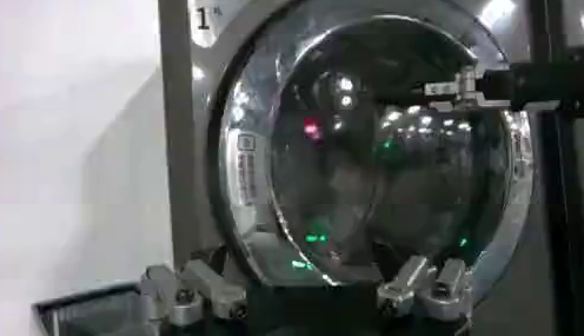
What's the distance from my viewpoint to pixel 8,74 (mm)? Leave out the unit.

1221

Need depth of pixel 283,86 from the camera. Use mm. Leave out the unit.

601

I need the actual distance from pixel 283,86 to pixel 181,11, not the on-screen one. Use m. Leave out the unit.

0.186

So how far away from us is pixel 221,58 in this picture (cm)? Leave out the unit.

57.2

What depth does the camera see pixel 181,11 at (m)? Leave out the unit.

0.560

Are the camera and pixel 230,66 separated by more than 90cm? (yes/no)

no

